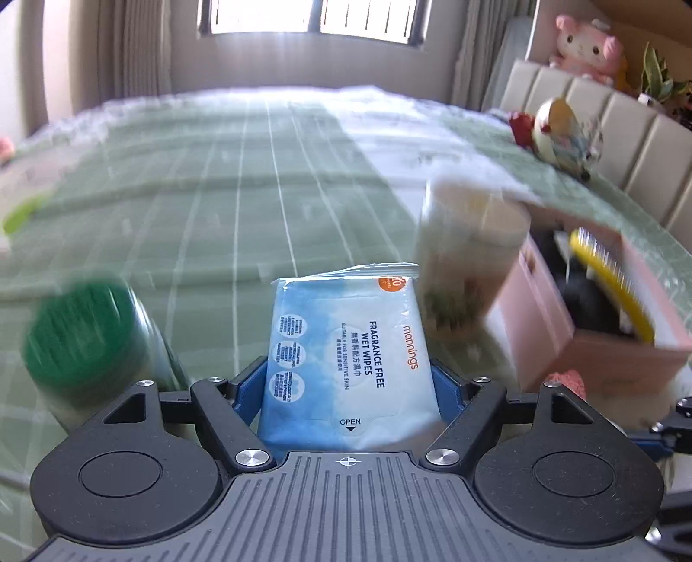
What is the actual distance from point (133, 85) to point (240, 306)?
1.914m

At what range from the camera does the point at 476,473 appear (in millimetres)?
54

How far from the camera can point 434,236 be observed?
190 millimetres

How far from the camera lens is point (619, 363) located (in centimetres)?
16.9

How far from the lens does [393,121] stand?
0.707 meters

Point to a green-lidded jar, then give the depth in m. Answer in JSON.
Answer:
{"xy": [82, 333], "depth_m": 0.100}

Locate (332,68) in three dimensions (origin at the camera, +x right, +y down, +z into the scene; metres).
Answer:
(-0.093, -1.305, 1.625)

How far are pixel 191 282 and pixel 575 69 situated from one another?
157.3 cm

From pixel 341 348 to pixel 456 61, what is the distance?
223.3 cm

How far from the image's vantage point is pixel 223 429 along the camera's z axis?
69 mm

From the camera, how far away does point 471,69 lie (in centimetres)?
160.9

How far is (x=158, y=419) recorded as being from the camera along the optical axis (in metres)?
0.067

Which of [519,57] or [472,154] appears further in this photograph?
[519,57]

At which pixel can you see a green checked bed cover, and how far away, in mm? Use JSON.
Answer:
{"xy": [216, 173], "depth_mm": 391}

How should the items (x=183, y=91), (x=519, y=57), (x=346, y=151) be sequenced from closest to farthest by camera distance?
(x=346, y=151) → (x=519, y=57) → (x=183, y=91)

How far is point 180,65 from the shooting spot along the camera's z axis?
1358 mm

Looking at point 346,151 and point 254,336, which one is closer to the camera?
point 254,336

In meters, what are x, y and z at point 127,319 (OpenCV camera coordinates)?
(-0.091, 0.014, 0.111)

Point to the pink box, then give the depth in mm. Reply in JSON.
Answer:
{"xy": [606, 346], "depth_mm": 160}

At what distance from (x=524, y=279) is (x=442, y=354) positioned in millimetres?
89
